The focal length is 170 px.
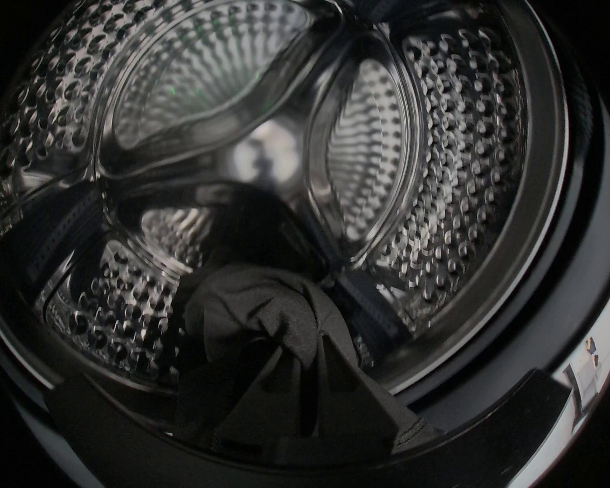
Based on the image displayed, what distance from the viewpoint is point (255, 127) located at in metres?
0.15

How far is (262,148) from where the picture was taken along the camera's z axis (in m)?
0.17

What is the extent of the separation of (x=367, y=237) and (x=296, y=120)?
9.43 inches

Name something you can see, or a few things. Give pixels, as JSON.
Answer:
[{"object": "drum", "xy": [457, 128]}]

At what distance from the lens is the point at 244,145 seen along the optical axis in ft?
0.52

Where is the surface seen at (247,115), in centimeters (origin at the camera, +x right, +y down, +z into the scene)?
(-5.9, -13.2, 13.8)

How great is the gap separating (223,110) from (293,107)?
75 millimetres

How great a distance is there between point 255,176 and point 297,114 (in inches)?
3.39

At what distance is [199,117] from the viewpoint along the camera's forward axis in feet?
0.42

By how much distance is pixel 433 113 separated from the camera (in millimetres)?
164

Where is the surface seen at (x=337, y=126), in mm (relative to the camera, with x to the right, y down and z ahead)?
(42, -149, 182)

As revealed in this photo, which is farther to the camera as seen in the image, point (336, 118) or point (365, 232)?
point (365, 232)

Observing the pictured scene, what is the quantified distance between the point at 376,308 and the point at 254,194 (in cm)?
23.1

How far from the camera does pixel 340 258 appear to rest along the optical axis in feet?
1.00

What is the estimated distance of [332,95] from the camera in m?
0.15

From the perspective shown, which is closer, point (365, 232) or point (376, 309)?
point (376, 309)

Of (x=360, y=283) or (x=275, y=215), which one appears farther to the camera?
(x=360, y=283)

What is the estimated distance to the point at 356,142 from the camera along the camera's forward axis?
21.5 cm
